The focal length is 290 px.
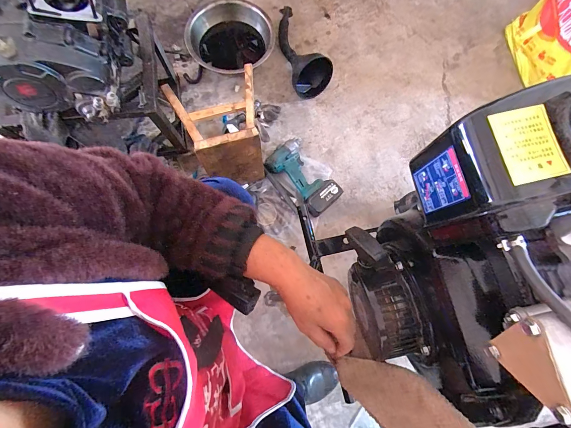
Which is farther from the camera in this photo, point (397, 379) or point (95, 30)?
point (95, 30)

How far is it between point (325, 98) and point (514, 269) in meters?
0.855

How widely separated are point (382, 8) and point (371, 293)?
3.894 feet

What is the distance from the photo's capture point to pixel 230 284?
35.5cm

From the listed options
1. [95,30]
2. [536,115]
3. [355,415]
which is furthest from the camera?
[355,415]

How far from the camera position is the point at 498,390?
0.979 feet

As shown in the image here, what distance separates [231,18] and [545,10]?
1.050 metres

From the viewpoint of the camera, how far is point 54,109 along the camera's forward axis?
0.600 metres

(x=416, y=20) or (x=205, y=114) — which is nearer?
(x=205, y=114)

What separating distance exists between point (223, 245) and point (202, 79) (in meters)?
0.889

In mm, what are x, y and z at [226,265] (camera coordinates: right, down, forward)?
(-70, 61, 341)

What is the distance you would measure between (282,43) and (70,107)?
70.4cm

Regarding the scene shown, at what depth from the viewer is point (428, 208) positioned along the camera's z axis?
11.37 inches

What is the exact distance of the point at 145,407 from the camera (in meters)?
0.218

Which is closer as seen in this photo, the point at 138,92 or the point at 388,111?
the point at 138,92

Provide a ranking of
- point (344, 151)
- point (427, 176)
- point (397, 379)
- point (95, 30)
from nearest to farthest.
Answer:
point (427, 176), point (397, 379), point (95, 30), point (344, 151)

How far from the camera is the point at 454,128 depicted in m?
0.227

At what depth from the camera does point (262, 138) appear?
95.3 cm

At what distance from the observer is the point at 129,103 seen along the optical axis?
0.681m

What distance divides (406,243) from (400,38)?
1.037m

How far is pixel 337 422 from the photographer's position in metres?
0.806

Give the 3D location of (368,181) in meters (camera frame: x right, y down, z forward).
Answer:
(0.279, -0.110, 0.963)

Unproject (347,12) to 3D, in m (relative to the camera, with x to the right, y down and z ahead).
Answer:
(0.239, -0.781, 1.116)
